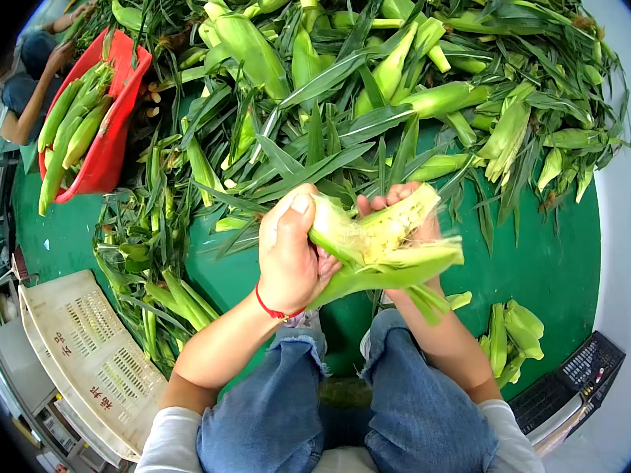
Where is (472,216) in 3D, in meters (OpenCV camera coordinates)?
(0.364, -0.048, 0.480)

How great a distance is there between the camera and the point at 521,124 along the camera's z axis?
319 mm

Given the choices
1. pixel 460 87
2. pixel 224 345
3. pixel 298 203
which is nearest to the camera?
pixel 298 203

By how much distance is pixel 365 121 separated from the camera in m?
0.367

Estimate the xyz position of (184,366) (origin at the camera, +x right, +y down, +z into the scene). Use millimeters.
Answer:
(-164, 158, 236)

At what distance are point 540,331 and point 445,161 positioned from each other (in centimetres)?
63.5

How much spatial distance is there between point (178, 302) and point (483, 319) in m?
0.796

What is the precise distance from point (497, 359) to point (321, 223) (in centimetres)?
68.8

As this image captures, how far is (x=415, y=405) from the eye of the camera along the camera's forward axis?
191mm

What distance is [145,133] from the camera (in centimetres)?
45.5

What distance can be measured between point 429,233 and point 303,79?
311mm

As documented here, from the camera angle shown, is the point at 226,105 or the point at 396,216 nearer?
the point at 396,216

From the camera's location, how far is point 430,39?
28.7 cm

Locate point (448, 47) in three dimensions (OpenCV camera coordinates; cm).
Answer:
(25.3, -37.8, 31.6)

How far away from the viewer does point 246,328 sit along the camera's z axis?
218mm

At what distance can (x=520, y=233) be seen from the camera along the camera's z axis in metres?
0.485

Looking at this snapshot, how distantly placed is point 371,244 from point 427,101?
1.060 ft

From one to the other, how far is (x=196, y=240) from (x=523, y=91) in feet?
2.685

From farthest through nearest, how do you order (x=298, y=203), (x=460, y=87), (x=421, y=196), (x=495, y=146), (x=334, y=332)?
(x=334, y=332), (x=495, y=146), (x=460, y=87), (x=421, y=196), (x=298, y=203)

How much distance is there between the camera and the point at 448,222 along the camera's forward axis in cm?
48.6

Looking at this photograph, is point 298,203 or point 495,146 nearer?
point 298,203

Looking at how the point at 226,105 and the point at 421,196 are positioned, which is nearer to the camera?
the point at 421,196

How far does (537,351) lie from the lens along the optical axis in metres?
0.426
